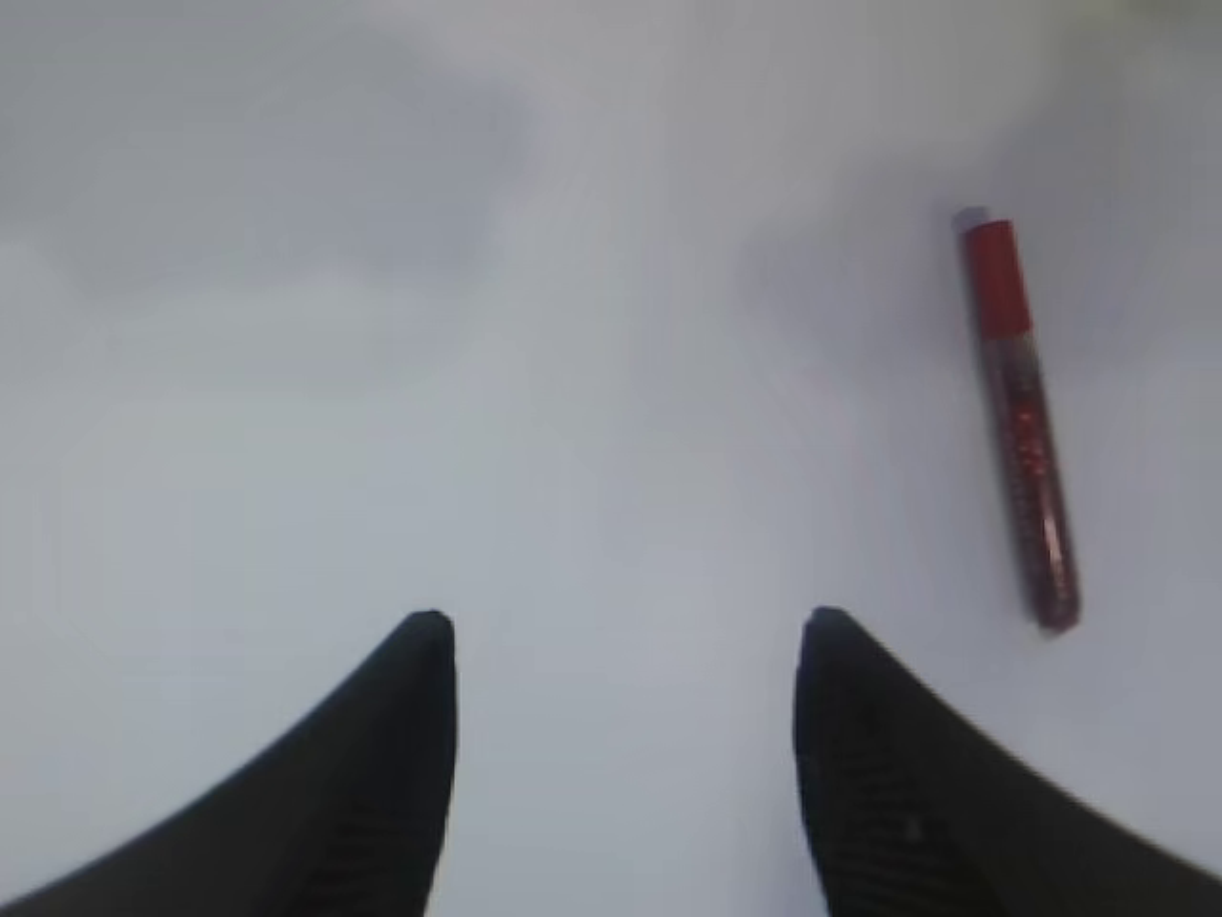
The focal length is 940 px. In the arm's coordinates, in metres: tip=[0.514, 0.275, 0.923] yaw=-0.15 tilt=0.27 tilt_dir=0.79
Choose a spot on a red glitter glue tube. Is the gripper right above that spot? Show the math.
Red glitter glue tube: pixel (990, 247)
Going straight down, the gripper lands at: (536, 458)
Error right in the picture ≈ 0.128 m
Error up in the picture ≈ 0.061 m
Picture right, in the arm's axes = (cos(yaw), sin(yaw)) = (cos(-0.15), sin(-0.15)) = (0.989, -0.149)
Picture up, in the arm's axes = (-sin(yaw), cos(yaw)) = (0.149, 0.989)
Move = error right × picture right + error up × picture up = 0.128 × (0.989, -0.149) + 0.061 × (0.149, 0.989) = (0.136, 0.041) m
Target = tip + move = (0.514, 0.275) + (0.136, 0.041) = (0.650, 0.316) m
Length of the move = √(0.136² + 0.041²) = 0.142 m
Lined up (within 0.02 m)? 0.142 ≥ 0.02, so no
